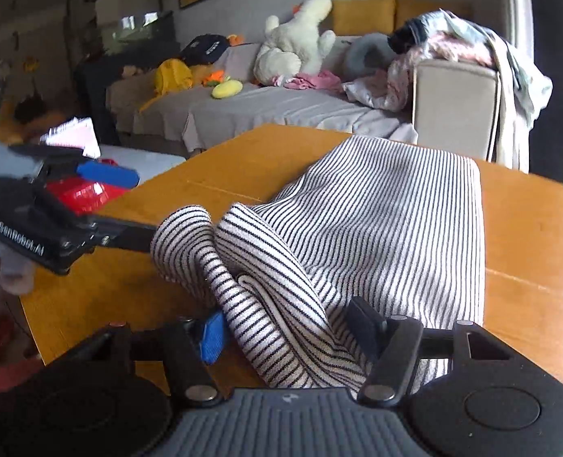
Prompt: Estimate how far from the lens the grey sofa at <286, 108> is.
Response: Around 107.4 cm.

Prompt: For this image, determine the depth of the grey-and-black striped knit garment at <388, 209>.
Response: Around 23.0 cm.

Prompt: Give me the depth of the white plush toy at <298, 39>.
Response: Around 132.6 cm.

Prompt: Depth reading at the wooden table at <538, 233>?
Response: Around 23.4 cm.

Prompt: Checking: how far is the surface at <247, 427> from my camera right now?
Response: Around 4.6 cm.

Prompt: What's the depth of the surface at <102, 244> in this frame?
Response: Around 14.9 cm.

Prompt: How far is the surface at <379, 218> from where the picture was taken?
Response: Around 22.1 cm.

